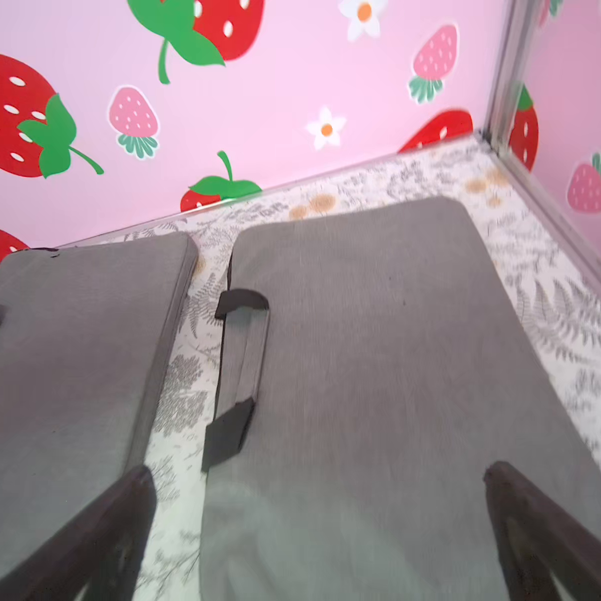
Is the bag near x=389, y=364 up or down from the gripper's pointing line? Down
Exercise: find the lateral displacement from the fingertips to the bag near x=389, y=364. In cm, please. Right by 6.5 cm
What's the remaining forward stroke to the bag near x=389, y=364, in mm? Around 200 mm
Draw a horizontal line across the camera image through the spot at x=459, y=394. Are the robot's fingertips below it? Yes
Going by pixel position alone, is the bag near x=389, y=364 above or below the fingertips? Above
